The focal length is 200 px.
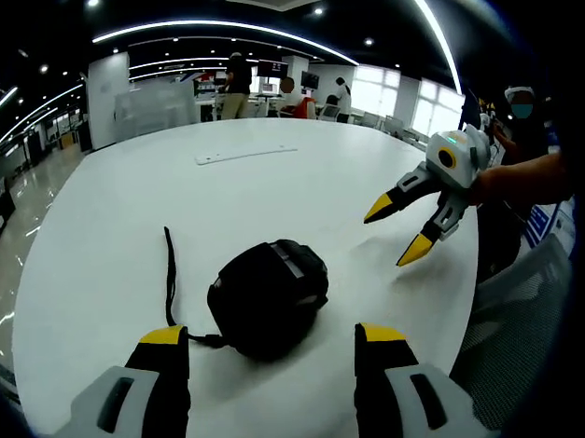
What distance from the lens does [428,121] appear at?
3.85m

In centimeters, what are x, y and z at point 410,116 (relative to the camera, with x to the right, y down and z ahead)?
(322.0, -281.5, 417.9)

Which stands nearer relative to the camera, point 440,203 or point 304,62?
point 440,203

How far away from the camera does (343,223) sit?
0.990ft

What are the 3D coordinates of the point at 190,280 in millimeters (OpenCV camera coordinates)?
(-107, 63, 181)

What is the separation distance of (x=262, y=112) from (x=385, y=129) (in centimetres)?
266.7

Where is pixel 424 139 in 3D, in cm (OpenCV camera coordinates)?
(350.9, -216.0, 411.0)

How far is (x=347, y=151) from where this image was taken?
0.67 m

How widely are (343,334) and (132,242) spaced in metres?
0.28

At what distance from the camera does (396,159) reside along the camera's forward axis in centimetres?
75.4

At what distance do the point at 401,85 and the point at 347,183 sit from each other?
5.92m

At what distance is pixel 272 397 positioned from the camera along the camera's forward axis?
0.11 meters

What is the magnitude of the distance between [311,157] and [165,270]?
45.7 centimetres

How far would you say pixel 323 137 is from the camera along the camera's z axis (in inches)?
31.08

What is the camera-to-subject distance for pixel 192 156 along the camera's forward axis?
456 millimetres

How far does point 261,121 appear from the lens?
92.4 centimetres

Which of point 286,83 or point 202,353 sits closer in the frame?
point 202,353

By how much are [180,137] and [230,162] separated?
14.47 inches

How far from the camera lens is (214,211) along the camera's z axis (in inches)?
11.01

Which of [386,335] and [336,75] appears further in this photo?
[336,75]

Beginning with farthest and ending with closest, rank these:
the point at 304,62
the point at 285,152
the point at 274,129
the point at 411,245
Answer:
the point at 304,62 → the point at 274,129 → the point at 285,152 → the point at 411,245

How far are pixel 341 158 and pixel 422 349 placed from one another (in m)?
0.54

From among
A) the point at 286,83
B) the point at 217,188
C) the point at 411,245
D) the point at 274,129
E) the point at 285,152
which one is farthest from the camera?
the point at 286,83
